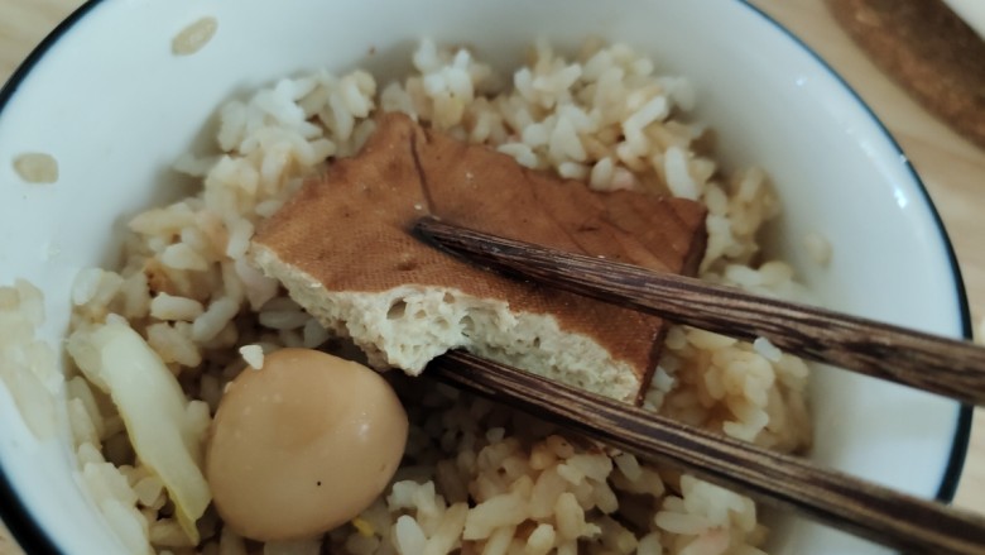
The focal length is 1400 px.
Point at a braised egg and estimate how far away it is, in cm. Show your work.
Position in the image: (302, 445)
Edges: (216, 506), (388, 384)
Apparent size = √((388 − 216)² + (506 − 384)²) = 211 px
Physical size ≈ 2.8 cm
Distance = focal length × physical size ÷ apparent size = 1400 × 2.8 ÷ 211 = 18.6 cm
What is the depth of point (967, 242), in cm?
22.9
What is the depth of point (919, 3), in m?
0.256
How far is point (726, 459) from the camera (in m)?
0.170
